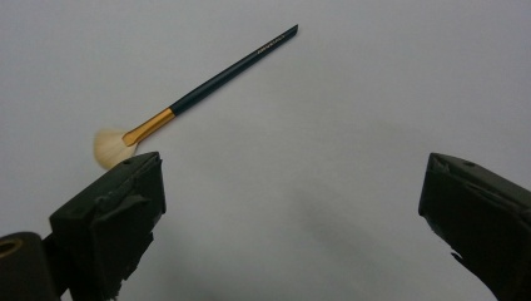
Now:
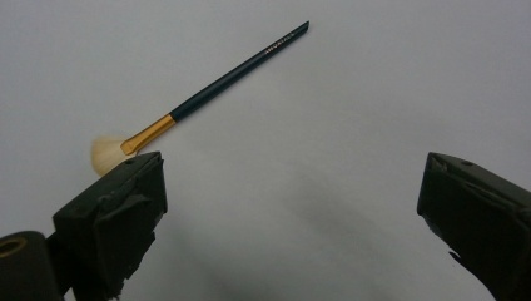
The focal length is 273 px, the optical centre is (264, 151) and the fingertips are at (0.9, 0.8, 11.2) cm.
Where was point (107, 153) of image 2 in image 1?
[109, 144]
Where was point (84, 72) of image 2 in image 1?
[88, 72]
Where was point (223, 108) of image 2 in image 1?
[219, 103]
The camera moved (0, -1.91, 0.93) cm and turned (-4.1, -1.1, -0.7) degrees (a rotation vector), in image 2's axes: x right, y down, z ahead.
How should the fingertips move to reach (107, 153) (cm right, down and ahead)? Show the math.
In image 1: (109, 144)
Lens distortion: small
Corrected for the turn = (109, 144) rotated by (4.1, 1.1, 0.7) degrees = (115, 123)
Parallax in y = 123 - 153 = -30 px
Pixels from centre = 123 - 151 = -28 px
Depth = (focal length * move down - pixels from centre * move ahead) / parallax = (273 * (-1.91) - (-28) * 0.93) / (-30) = (-521.43 - (-26.04)) / (-30) = -495.39 / (-30) = 16.5 cm
Right of the camera = (x - centre x) * depth / focal length = (107 - 264) * 16.5 / 273 = -9.5 cm
Down from the camera = (y - centre y) * depth / focal length = (153 - 151) * 16.5 / 273 = 0.1 cm
From the fingertips = (right, down, depth) - fingertips = (-9.5, 0.1, 16.5) - (0.9, 0.8, 11.2) = (-10.4, -0.7, 5.3) cm
Would the fingertips close on that exact spot? no
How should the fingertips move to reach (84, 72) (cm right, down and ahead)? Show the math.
In image 1: (88, 72)
Lens distortion: small
Corrected for the turn = (88, 72) rotated by (4.1, 1.1, 0.7) degrees = (92, 49)
Parallax in y = 49 - 72 = -23 px
Pixels from centre = 49 - 151 = -102 px
Depth = (focal length * move down - pixels from centre * move ahead) / parallax = (273 * (-1.91) - (-102) * 0.93) / (-23) = (-521.43 - (-94.86)) / (-23) = -426.57 / (-23) = 18.5 cm
Right of the camera = (x - centre x) * depth / focal length = (84 - 264) * 18.5 / 273 = -12.2 cm
Down from the camera = (y - centre y) * depth / focal length = (72 - 151) * 18.5 / 273 = -5.4 cm
From the fingertips = (right, down, depth) - fingertips = (-12.2, -5.4, 18.5) - (0.9, 0.8, 11.2) = (-13.1, -6.2, 7.3) cm
Would the fingertips close on that exact spot? no
